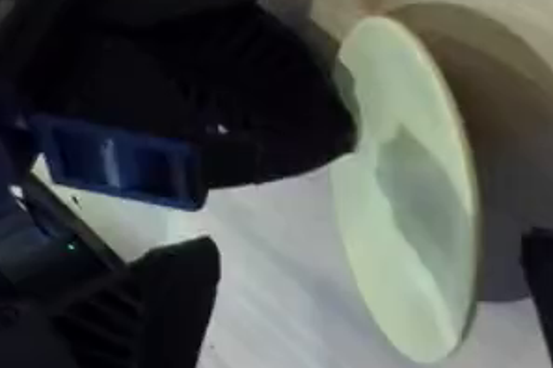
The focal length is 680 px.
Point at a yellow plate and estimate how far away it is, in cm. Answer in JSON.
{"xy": [404, 183], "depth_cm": 22.7}
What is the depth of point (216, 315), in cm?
43.7
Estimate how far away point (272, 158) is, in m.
0.23
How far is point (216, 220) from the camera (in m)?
0.38
